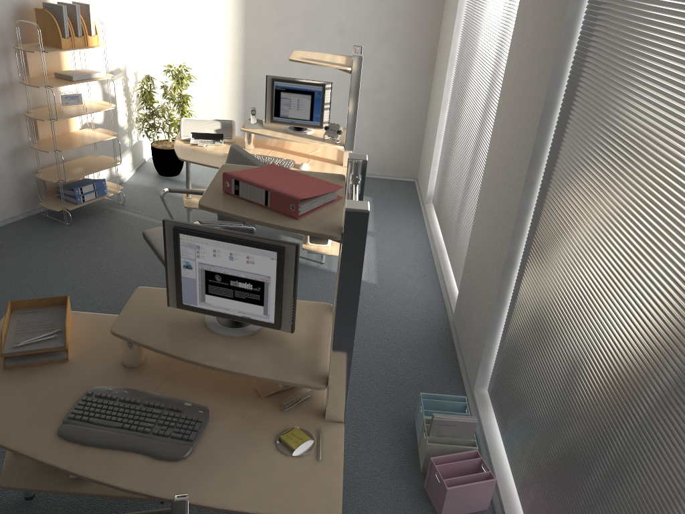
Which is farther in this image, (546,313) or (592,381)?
(546,313)

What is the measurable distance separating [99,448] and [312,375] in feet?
2.43

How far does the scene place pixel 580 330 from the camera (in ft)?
7.28

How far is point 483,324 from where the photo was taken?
10.9ft

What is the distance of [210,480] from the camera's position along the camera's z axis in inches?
73.3

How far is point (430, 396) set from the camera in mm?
3149

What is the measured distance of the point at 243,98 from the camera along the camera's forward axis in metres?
6.26

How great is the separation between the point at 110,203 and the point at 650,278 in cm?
474

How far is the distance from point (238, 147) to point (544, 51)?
1943 mm

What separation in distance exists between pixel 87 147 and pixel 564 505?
190 inches

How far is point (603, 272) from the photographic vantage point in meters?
2.08

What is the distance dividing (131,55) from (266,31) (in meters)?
1.34

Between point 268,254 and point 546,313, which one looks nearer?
point 268,254

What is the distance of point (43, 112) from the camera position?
15.3ft

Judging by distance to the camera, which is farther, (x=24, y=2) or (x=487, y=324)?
(x=24, y=2)

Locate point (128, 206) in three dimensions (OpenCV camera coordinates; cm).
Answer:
(-193, -46, 535)

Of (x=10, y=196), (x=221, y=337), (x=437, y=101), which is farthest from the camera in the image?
(x=437, y=101)

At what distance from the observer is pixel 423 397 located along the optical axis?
3153mm

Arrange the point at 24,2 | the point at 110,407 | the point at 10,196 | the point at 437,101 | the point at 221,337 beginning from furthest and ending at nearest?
the point at 437,101
the point at 10,196
the point at 24,2
the point at 221,337
the point at 110,407

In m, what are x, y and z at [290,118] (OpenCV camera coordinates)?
(-0.41, -1.10, 4.71)

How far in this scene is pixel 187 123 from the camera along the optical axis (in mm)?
4797

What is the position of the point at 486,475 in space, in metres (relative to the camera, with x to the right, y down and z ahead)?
(0.66, 1.00, 2.71)

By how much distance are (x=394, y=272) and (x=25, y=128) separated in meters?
3.18
